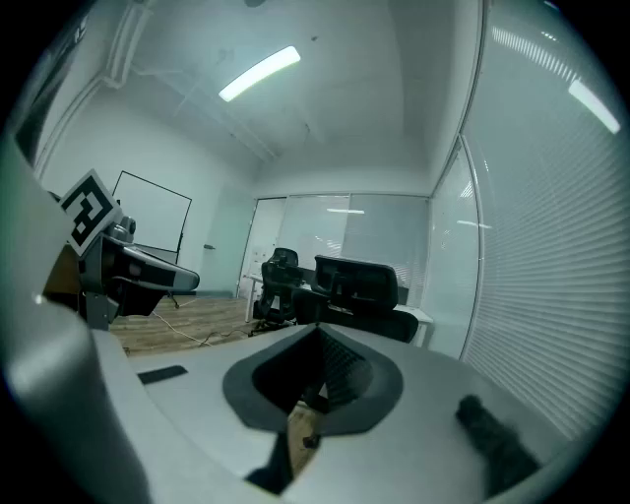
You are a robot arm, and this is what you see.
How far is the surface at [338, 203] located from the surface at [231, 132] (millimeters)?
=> Just about 2956 millimeters.
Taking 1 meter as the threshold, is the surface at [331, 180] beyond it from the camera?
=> yes
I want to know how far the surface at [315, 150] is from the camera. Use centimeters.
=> Roughly 299.2 centimeters from the viewpoint.
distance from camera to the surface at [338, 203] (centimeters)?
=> About 252.8 centimeters from the camera.
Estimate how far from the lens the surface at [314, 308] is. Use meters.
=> Around 0.577 meters.
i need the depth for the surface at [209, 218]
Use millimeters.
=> Roughly 2571 millimeters.
